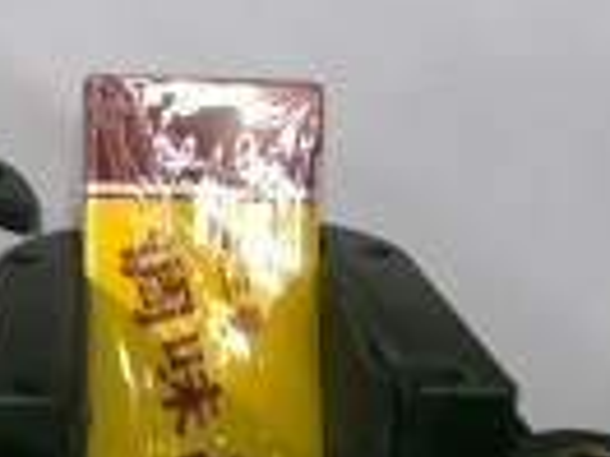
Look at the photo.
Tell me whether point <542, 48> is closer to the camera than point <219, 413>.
No.
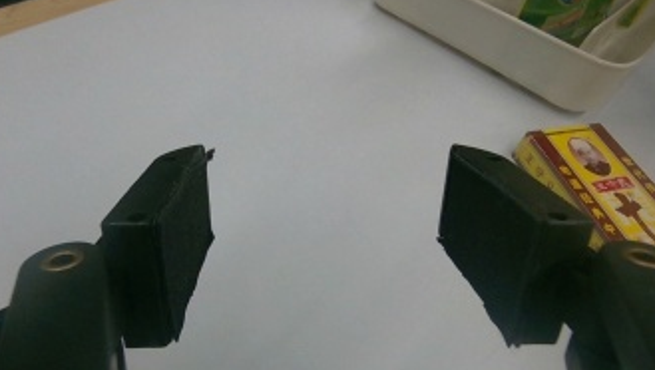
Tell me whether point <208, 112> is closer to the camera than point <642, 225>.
No.
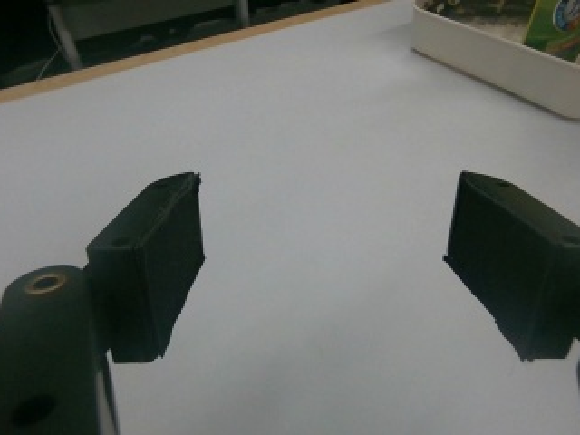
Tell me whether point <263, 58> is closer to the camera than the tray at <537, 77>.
No.
